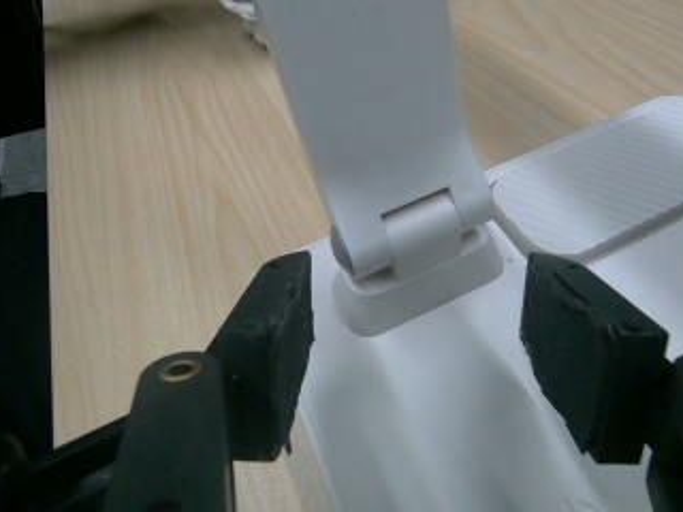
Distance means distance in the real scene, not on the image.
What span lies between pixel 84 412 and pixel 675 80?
0.257 meters

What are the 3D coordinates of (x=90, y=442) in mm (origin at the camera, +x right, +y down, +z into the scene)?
(-31, 24, 61)

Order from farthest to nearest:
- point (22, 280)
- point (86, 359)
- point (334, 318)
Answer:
point (22, 280)
point (86, 359)
point (334, 318)

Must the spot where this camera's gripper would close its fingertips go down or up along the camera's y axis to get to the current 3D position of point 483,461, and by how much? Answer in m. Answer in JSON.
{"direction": "down", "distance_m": 0.040}

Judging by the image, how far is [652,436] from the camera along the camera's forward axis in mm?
64

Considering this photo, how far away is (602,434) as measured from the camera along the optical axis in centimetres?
6.6

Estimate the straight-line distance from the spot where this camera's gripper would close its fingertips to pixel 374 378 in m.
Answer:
0.027

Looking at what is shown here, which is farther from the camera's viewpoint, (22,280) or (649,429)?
(22,280)

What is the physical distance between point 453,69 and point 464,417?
79 mm

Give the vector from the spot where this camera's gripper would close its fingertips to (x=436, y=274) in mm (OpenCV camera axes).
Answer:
(7, -2, 6)

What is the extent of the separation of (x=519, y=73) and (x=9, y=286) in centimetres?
27.7

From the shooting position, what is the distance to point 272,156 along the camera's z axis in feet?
0.653

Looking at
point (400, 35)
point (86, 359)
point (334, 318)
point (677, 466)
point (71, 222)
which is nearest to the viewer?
point (677, 466)

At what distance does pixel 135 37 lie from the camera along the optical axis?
29.0 cm

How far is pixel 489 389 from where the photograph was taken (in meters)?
0.110

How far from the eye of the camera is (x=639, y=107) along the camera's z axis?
0.153m

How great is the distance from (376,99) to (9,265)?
24.9 cm

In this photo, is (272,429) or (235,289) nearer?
(272,429)

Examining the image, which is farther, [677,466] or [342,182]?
[342,182]

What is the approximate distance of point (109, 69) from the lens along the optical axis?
0.269 metres

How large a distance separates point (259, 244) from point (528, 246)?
0.092 m

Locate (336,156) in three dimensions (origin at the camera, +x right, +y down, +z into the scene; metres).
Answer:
(-0.001, -0.021, 0.100)

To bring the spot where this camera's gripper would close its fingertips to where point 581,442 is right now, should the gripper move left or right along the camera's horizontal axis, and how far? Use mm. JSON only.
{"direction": "right", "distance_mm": 21}

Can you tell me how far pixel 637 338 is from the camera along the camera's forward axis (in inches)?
2.41

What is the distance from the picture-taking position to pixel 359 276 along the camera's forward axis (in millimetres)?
109

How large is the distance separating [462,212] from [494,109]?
0.358 ft

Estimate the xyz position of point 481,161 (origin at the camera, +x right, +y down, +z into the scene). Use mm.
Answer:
(55, -37, 178)
